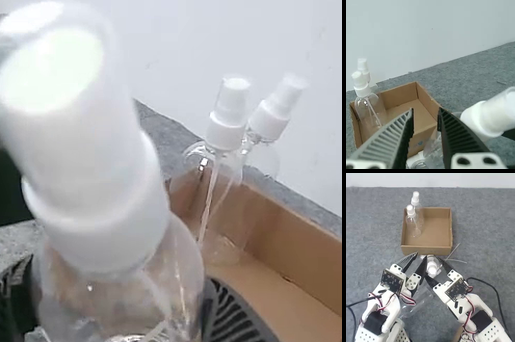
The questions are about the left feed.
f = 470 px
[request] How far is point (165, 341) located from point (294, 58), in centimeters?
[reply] 42.8 cm
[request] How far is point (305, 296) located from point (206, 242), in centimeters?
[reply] 9.1 cm
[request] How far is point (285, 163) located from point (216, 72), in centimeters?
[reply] 12.9 cm
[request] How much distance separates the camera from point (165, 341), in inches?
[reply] I'd say 4.2 in.
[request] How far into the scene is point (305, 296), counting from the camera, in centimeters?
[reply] 36.0 cm, roughly.
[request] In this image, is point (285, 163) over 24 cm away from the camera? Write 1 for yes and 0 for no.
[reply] 1
